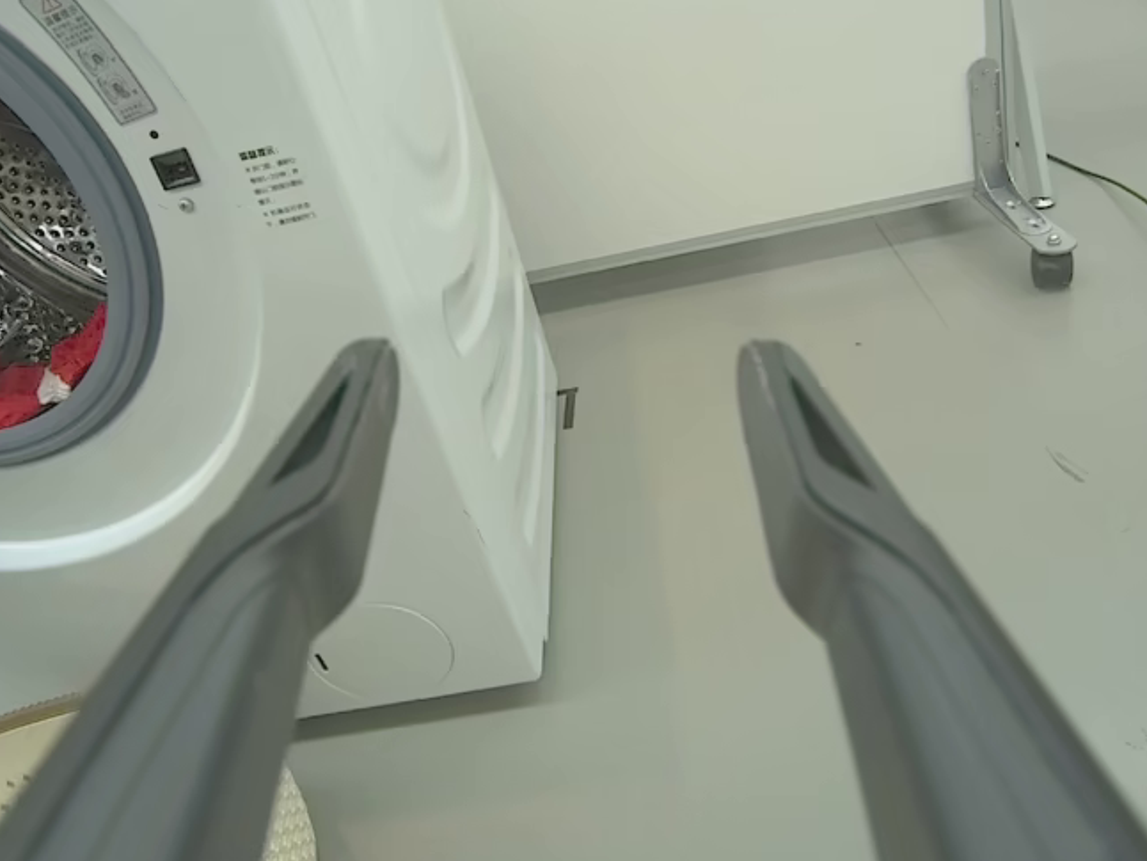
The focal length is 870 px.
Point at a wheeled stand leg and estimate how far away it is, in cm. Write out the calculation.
Location: (1052, 240)
Endpoints: (969, 89), (1055, 288)
Apparent size = sqrt((1055 - 969)^2 + (288 - 89)^2) = 217 px
True size: about 24.4 cm
Distance = focal length * true size / apparent size = 870 * 24.4 / 217 = 97.8 cm
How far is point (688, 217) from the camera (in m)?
1.06
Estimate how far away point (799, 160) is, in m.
1.02
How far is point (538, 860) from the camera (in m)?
0.55
